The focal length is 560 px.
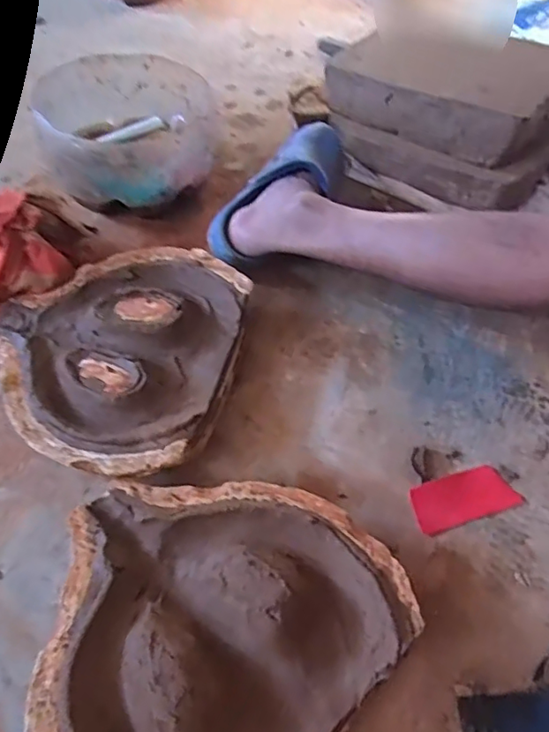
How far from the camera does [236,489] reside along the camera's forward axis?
0.484m

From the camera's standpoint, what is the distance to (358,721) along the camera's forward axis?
0.429 metres

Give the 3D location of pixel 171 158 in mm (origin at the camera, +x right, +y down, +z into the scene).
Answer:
(-130, -263, 703)

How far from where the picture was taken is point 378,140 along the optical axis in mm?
823

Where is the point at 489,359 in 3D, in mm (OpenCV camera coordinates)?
(254, -8, 655)

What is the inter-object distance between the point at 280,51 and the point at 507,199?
1.949ft

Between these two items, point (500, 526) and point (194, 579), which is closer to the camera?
point (194, 579)

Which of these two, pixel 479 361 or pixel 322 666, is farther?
pixel 479 361

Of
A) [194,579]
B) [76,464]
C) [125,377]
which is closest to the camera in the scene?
[194,579]

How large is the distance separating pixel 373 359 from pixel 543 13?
106.9 centimetres

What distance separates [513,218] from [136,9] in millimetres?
1025

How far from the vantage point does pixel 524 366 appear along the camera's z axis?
653mm

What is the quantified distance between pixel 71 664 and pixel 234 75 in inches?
39.69

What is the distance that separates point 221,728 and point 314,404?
0.313 meters

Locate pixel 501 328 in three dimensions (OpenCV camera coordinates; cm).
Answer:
(28.2, -4.7, 69.0)

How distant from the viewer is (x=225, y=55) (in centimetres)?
108.7

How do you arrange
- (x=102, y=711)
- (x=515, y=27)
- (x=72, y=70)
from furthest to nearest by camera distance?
(x=515, y=27) → (x=72, y=70) → (x=102, y=711)

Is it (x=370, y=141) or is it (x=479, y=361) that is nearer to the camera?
(x=479, y=361)

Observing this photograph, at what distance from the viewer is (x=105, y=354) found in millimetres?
555

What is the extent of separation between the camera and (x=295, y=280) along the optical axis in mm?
710

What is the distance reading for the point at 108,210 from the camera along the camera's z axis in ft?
2.516

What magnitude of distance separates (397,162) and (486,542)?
55.7 centimetres

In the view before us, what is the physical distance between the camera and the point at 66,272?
613 millimetres
